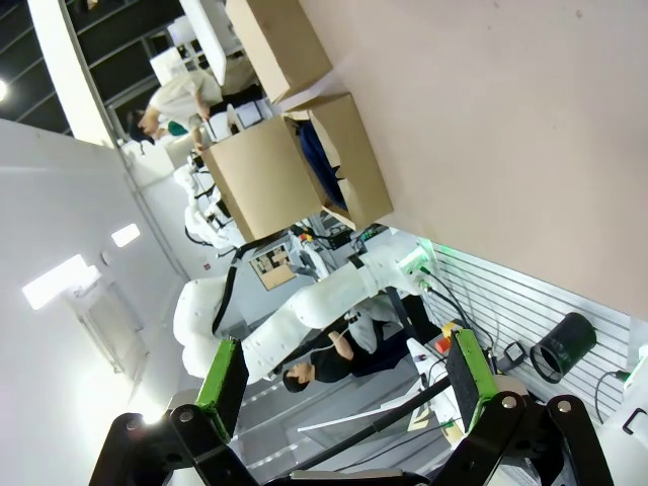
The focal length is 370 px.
Let me know the depth of the spot at pixel (249, 299). about 6.0m
Tell me the distance from the viewpoint to the spot at pixel (196, 22). about 1.7m
What depth does the camera see the spot at pixel (440, 279) at? about 1.0m
Could you estimate how far the spot at pixel (590, 362) is from the camera? about 0.5m
